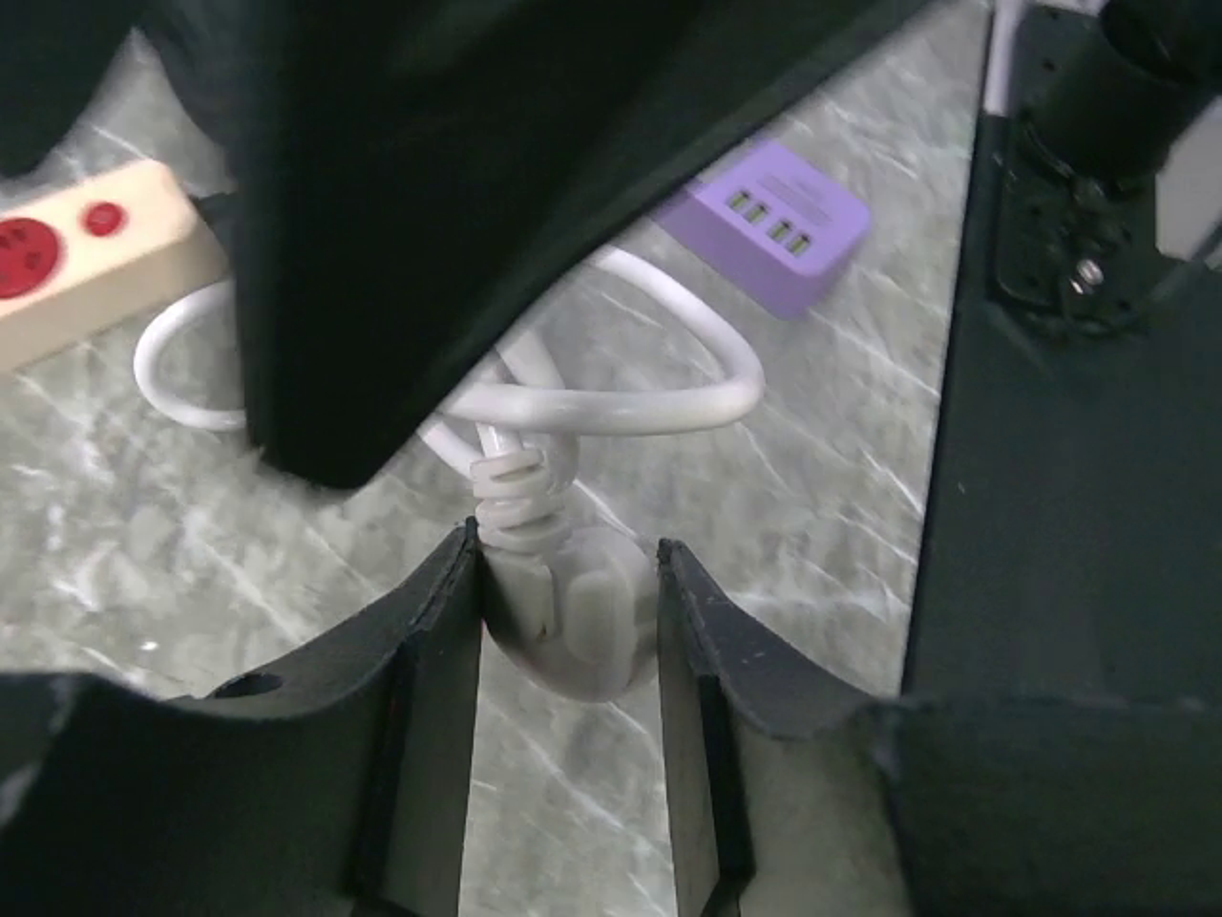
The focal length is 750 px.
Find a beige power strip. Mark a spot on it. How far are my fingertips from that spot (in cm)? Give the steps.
Where the fingertips would meet: at (578, 552), depth ≈ 14.9 cm
Beige power strip: at (107, 249), depth ≈ 28.7 cm
Forward = object depth - fingertip depth = 28.7 - 14.9 = 13.8 cm
Right of the fingertips ≈ -18.9 cm
Down from the fingertips ≈ -10.1 cm
Straight-line distance = √(forward² + right² + down²) = √(13.8² + (-18.9)² + (-10.1)²) = 25.5 cm
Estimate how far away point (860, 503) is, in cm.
28.8
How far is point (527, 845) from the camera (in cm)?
23.8
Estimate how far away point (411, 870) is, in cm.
8.3
